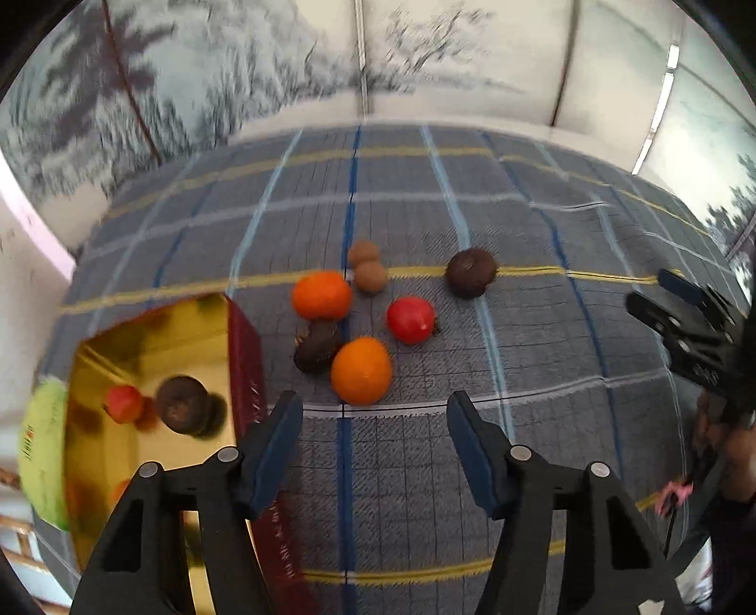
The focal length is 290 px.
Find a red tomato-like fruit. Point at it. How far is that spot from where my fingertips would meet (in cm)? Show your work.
Where the fingertips would meet: pixel (375, 397), depth ~ 13.1 cm
Red tomato-like fruit: pixel (410, 320), depth ~ 18.3 cm
Ahead = object depth - fingertip depth = 18.3 - 13.1 = 5.2 cm
Right of the fingertips ~ 2.2 cm
Down from the fingertips ~ -3.6 cm
Total distance = sqrt(ahead**2 + right**2 + down**2) = sqrt(5.2**2 + 2.2**2 + (-3.6)**2) = 6.7 cm
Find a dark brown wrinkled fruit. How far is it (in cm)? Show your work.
Location: (317, 345)
Edges: (303, 372), (332, 321)
Size in pixels = sqrt((332 - 303)**2 + (372 - 321)**2) = 59 px
Real size ~ 3.7 cm
Depth = focal length * real size / size in pixels = 290 * 3.7 / 59 = 18.2 cm
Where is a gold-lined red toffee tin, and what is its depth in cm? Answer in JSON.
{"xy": [243, 345], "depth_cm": 16.3}
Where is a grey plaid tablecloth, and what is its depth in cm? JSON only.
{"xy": [544, 331], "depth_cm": 20.0}
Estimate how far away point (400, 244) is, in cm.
25.0
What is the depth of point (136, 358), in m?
0.195
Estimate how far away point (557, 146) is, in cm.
39.0
